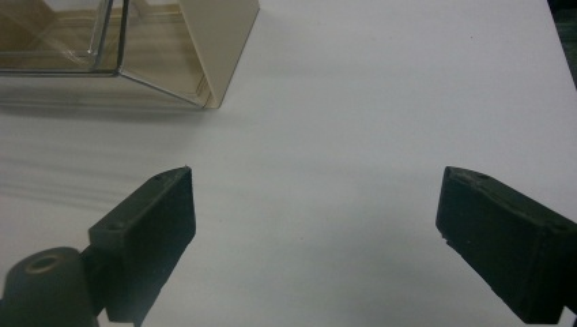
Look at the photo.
**Tell me the distance between the camera and the surface at <119, 15>. (Unit: inches) No need to be exact. Reply in plain English.**
I'd say 6 in.

**Tell me the distance between the camera and the surface at <146, 267>. (Unit: inches) No need to be exact. Reply in plain English.**
I'd say 3 in.

**Tell me the distance between the camera and the surface at <538, 119>. (Unit: inches) No need to be exact. Reply in plain English.**
I'd say 7 in.

**Tell me the distance between the camera and the surface at <570, 161>. (Unit: inches) No need to be exact. Reply in plain English.**
I'd say 6 in.

**Tell me the distance between the camera and the surface at <226, 248>. (Unit: inches) No need to be exact. Reply in plain English.**
I'd say 7 in.

**Tell me the distance between the camera and the surface at <27, 296>. (Unit: inches) No need to be exact. Reply in plain English.**
I'd say 2 in.

**I'm checking: the surface at <114, 273> further than 4 in from the camera?**
No.

